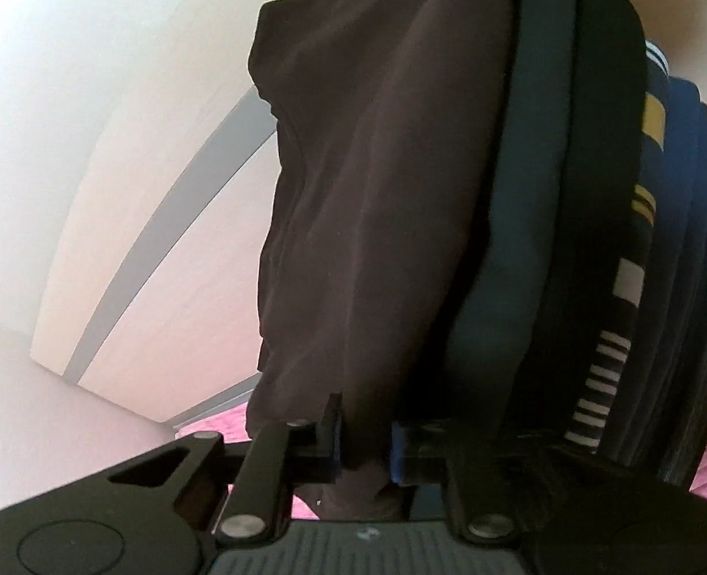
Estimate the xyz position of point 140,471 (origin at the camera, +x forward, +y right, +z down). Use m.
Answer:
(0.079, -0.048, 0.039)

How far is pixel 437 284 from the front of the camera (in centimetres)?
11.6

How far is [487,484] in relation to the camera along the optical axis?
0.07 meters

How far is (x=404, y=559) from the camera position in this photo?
5.2 centimetres

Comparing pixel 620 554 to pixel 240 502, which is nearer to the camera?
pixel 620 554

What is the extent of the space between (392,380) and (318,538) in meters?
0.07

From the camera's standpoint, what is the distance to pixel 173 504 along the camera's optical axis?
2.52 inches

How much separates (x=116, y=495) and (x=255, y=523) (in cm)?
2.8

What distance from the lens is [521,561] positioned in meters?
0.05

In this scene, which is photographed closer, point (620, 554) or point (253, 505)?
point (620, 554)

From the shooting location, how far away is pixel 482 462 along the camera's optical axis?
0.08 meters

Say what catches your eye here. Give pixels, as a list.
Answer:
- dark brown folded garment [364, 179]

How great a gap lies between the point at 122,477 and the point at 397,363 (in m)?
0.08

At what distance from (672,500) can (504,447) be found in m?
0.04

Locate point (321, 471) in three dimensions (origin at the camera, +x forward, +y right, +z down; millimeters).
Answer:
(98, -8, 45)

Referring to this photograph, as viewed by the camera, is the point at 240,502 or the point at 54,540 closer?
the point at 54,540

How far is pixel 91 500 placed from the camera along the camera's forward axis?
0.198 feet

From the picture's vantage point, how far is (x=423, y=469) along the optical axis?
3.78 inches
